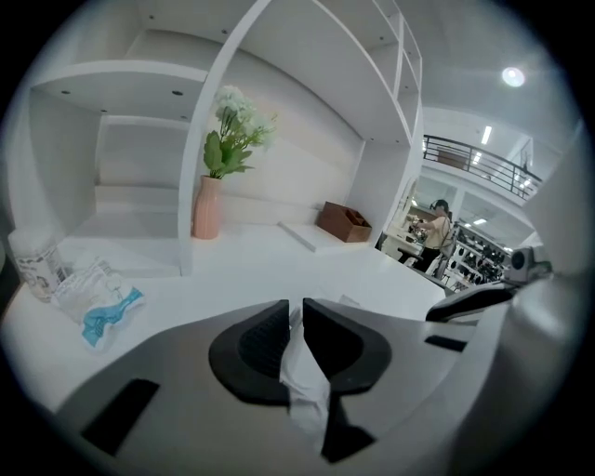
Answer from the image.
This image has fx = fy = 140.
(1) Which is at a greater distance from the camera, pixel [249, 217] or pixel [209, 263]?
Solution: pixel [249, 217]
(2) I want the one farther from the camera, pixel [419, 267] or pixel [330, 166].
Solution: pixel [419, 267]
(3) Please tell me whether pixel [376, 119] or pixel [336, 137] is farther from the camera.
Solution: pixel [336, 137]
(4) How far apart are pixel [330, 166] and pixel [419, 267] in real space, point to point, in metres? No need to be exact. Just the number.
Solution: 2.00
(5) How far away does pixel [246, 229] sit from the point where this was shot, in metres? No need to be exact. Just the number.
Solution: 0.38
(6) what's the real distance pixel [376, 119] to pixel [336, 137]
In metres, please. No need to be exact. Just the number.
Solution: 0.18
